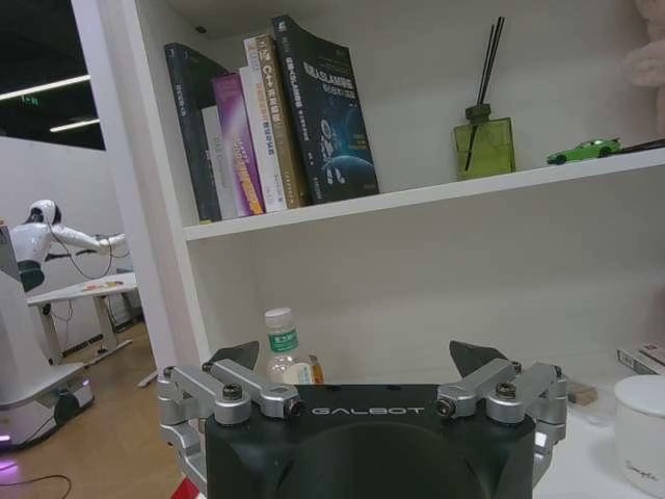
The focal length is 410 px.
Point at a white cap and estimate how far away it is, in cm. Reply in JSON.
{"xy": [277, 317], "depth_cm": 58.8}
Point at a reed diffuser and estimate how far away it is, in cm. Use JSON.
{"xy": [483, 140], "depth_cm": 67.7}
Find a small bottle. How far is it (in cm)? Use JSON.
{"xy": [292, 368], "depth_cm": 58.4}
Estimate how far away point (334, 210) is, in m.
0.50
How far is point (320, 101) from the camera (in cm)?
60.1
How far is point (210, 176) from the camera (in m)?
0.62
